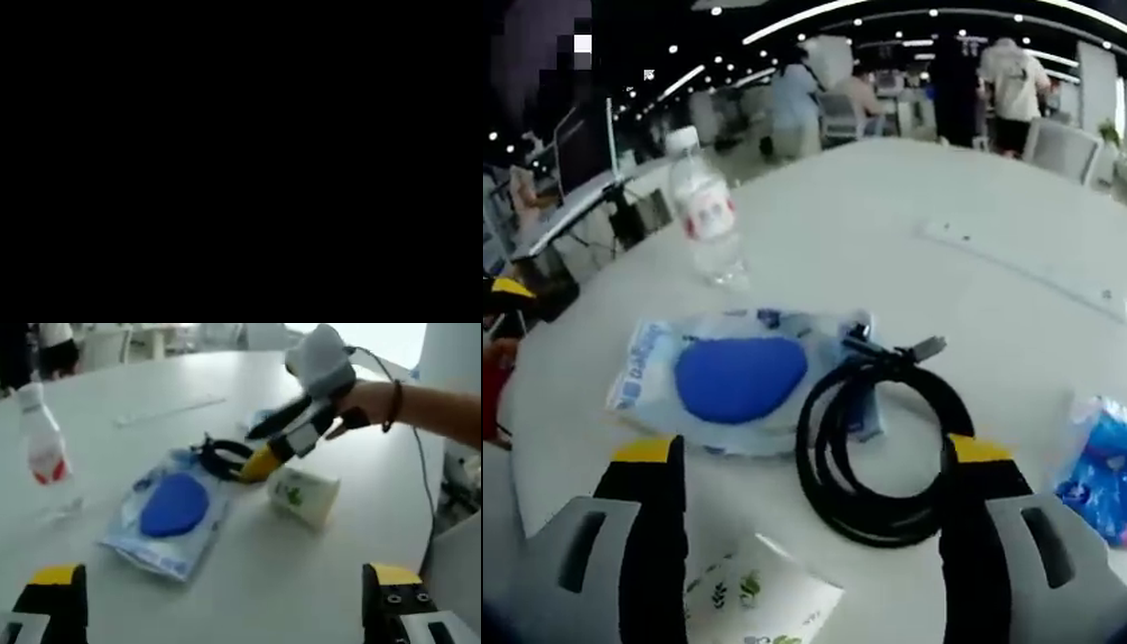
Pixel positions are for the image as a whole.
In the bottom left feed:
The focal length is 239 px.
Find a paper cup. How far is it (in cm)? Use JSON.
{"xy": [305, 495], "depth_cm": 26.8}
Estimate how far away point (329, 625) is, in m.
0.180
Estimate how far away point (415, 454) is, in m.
0.483
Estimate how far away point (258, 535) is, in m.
0.274
